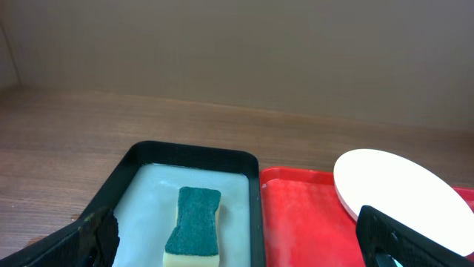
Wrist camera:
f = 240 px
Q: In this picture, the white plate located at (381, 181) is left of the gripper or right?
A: Right, judging by the image.
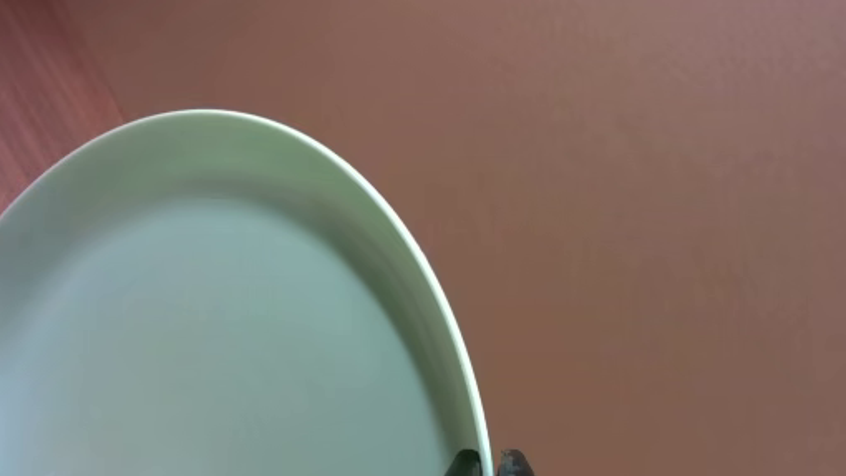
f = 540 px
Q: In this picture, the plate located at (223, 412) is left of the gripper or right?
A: Left, judging by the image.
